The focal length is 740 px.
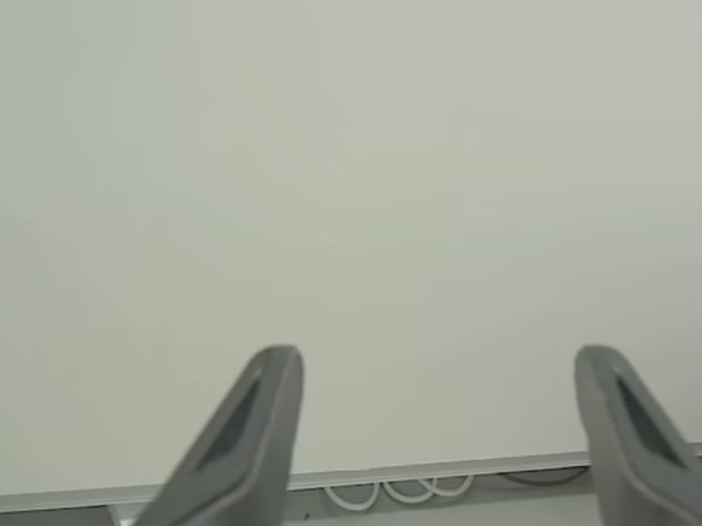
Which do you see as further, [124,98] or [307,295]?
[307,295]

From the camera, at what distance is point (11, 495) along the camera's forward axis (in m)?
0.734

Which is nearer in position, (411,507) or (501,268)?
(501,268)

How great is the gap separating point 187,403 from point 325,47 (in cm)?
34.7

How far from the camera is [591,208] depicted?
66.0 centimetres

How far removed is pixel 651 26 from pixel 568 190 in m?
0.153

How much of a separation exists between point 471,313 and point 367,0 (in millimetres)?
291

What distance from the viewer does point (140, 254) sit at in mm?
647

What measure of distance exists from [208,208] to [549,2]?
324 millimetres

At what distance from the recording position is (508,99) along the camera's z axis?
2.024ft

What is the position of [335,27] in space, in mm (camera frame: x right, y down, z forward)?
(-10, -180, 585)

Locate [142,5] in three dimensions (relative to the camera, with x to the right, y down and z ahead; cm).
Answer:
(-14.9, -18.6, 57.2)

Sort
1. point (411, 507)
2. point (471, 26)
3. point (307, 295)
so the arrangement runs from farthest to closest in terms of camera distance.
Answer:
point (411, 507) → point (307, 295) → point (471, 26)

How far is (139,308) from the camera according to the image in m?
0.667

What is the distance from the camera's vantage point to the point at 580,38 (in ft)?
1.971

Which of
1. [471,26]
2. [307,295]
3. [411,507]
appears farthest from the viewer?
[411,507]

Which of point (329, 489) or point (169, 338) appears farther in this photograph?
point (329, 489)

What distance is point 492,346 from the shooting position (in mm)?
712

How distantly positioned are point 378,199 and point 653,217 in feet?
0.861

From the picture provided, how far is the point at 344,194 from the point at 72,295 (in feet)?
0.799

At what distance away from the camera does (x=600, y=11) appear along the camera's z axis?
23.35 inches

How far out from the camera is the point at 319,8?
0.580 m

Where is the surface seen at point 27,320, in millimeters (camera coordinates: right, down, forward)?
(-271, 50, 663)
